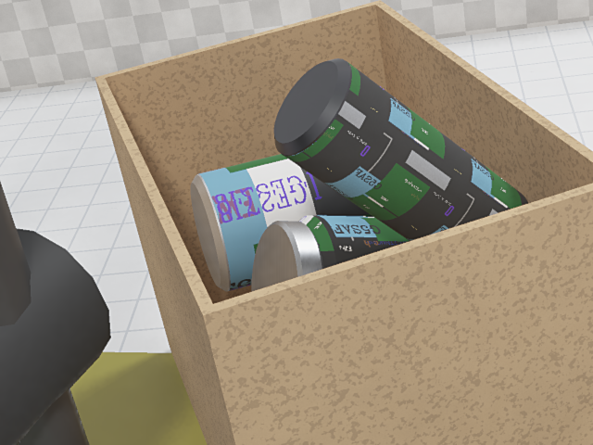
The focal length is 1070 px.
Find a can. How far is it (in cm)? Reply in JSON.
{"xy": [384, 155], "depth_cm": 49.5}
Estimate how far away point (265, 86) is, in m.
0.728
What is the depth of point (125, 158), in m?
0.632
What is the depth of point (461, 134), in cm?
64.5
